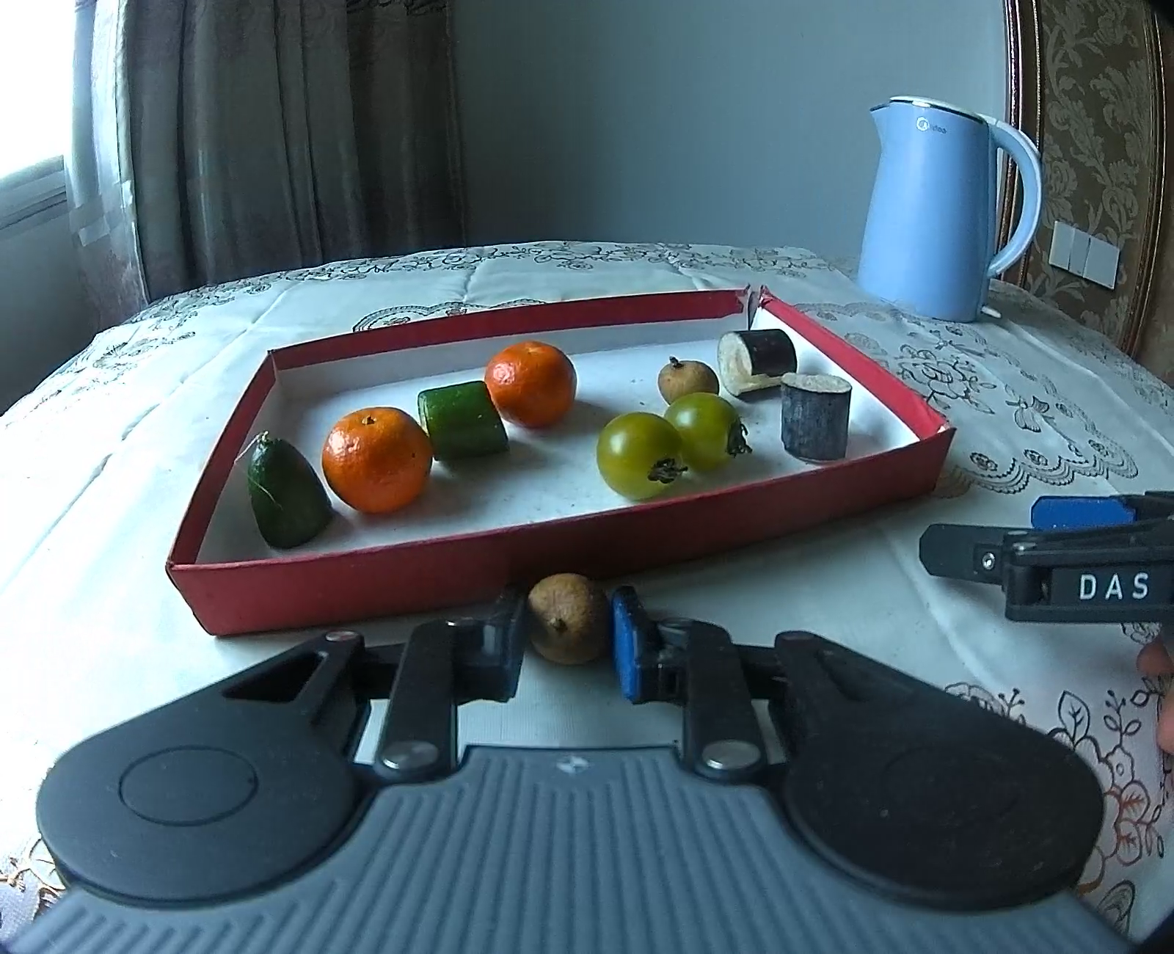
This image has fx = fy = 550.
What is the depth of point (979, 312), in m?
0.455
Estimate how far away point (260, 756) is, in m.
0.054
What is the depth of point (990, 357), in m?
0.374
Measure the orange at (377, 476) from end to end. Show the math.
Real span ≈ 4.1 cm
Endpoints: (377, 407), (377, 514)
Span in pixels = 514 − 407 = 107 px
